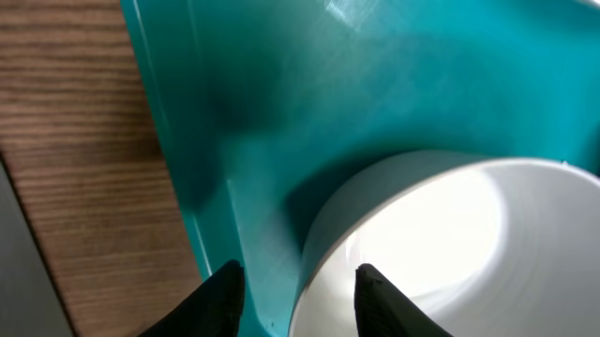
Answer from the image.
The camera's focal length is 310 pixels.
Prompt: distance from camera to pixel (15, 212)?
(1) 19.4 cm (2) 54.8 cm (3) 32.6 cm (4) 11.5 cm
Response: (4) 11.5 cm

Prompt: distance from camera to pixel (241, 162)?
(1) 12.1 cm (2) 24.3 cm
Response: (1) 12.1 cm

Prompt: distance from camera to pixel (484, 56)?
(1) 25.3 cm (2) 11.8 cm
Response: (2) 11.8 cm

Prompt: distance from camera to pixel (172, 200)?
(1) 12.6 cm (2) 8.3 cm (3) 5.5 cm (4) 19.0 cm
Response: (1) 12.6 cm

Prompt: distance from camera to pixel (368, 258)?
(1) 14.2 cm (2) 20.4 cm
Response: (1) 14.2 cm

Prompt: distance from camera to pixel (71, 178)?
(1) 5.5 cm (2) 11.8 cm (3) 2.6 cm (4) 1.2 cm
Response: (2) 11.8 cm

